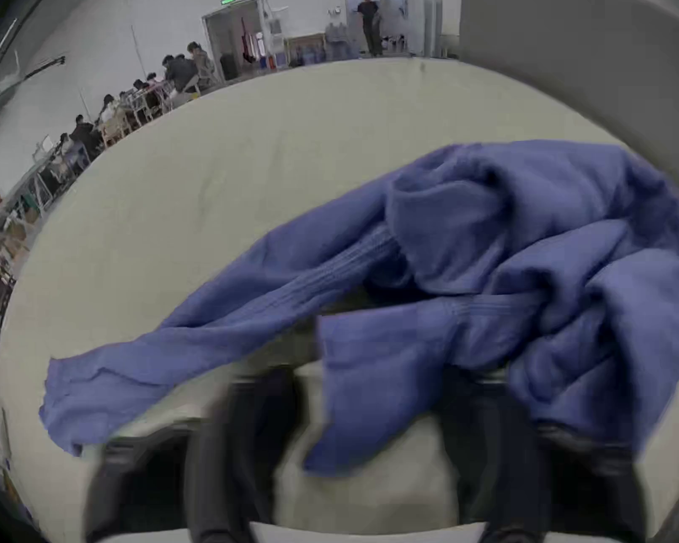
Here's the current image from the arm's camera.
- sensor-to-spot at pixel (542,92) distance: 0.46 m
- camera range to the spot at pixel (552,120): 0.30 m
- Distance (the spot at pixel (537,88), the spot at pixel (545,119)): 0.47 m
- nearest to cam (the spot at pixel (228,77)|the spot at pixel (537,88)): The spot at pixel (537,88)
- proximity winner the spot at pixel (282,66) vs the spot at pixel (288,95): The spot at pixel (288,95)
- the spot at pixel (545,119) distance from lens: 0.30 m
